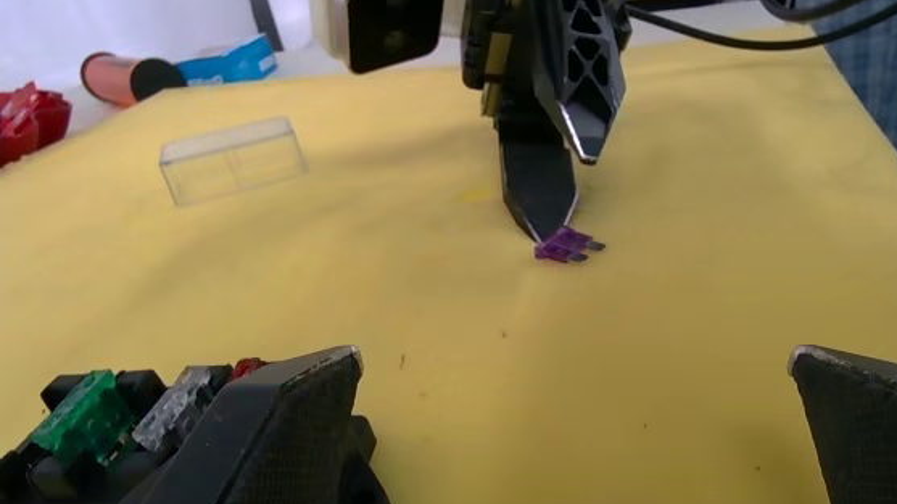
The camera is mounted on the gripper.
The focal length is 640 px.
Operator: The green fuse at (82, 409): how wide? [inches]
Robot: 0.7
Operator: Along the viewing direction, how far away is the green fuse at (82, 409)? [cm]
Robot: 12.1
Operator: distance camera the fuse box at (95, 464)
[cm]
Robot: 11.9
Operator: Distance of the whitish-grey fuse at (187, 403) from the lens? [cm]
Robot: 12.0
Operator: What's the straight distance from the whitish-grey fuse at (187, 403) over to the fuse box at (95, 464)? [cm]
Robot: 2.1
